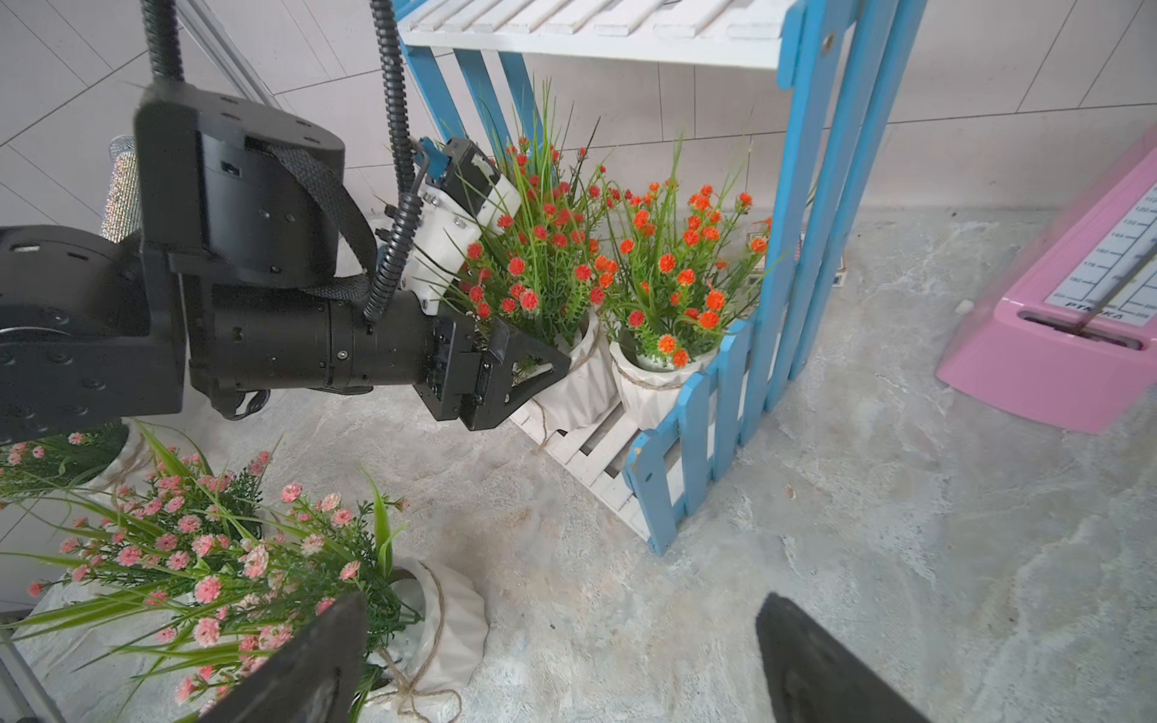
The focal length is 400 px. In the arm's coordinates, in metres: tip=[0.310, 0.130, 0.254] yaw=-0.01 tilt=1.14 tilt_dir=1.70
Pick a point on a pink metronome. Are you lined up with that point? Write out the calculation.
Pink metronome: pixel (1018, 352)
Going straight down, the gripper lands at: (665, 677)
Offset right in the image ≈ 0.265 m
Offset up in the image ≈ 0.164 m
Image right, in the arm's axes = (cos(yaw), sin(yaw)) = (cos(-0.01), sin(-0.01)) = (1.000, -0.010)
Image up, in the arm's axes = (-sin(yaw), cos(yaw)) = (0.010, 1.000)
Move = offset right * image right + offset up * image up = 0.265 * (1.000, -0.010) + 0.164 * (0.010, 1.000) = (0.267, 0.161) m
Goal = tip + move = (0.310, 0.130) + (0.267, 0.161) = (0.577, 0.291) m
Length of the move = sqrt(0.267^2 + 0.161^2) = 0.312 m
Lined up (within 0.02 m)? 0.312 >= 0.02, so no
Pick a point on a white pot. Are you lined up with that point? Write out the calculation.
White pot: pixel (648, 390)
Going straight down, the gripper lands at: (665, 677)
Offset right in the image ≈ 0.019 m (measured in the arm's xy plane; from this camera angle, the point appears left of the landing spot)
Offset up in the image ≈ 0.163 m
Image right, in the arm's axes = (cos(yaw), sin(yaw)) = (cos(-0.01), sin(-0.01)) = (1.000, -0.010)
Image up, in the arm's axes = (-sin(yaw), cos(yaw)) = (0.010, 1.000)
Move = offset right * image right + offset up * image up = 0.019 * (1.000, -0.010) + 0.163 * (0.010, 1.000) = (0.021, 0.163) m
Goal = tip + move = (0.310, 0.130) + (0.021, 0.163) = (0.331, 0.293) m
Length of the move = sqrt(0.021^2 + 0.163^2) = 0.164 m
Lined up (within 0.02 m)? 0.164 >= 0.02, so no
